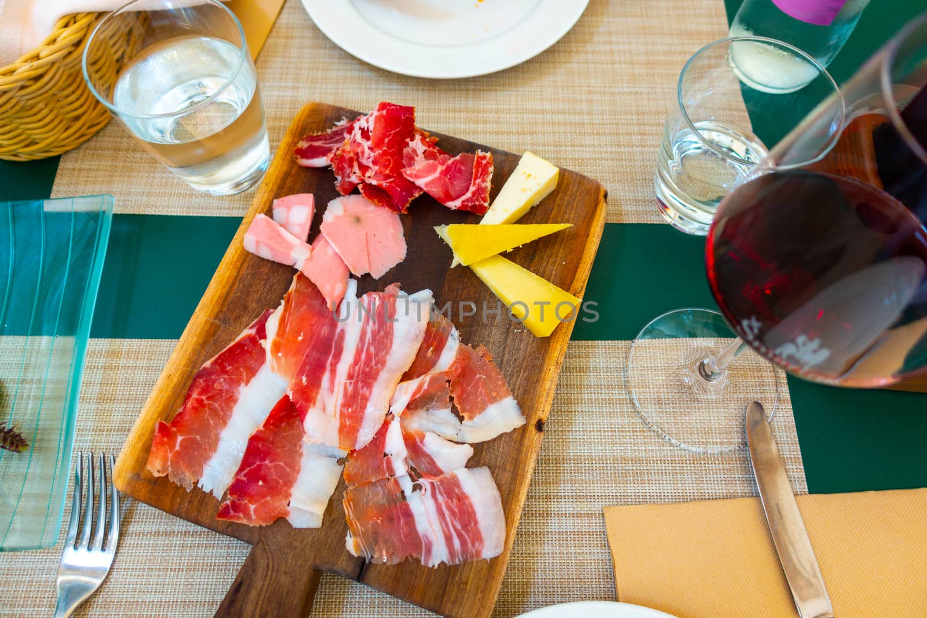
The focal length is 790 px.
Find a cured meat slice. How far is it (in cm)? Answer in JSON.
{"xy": [218, 415], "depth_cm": 36.4}
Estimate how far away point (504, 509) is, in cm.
34.6
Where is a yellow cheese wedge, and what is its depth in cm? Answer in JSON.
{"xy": [491, 238], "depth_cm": 38.5}
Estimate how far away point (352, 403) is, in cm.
36.2
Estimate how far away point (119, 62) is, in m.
0.394
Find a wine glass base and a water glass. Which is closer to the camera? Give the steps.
Wine glass base: at (690, 388), depth ≈ 38.2 cm
Water glass: at (727, 121), depth ≈ 42.8 cm
Depths: 38.2 < 42.8
Answer: wine glass base
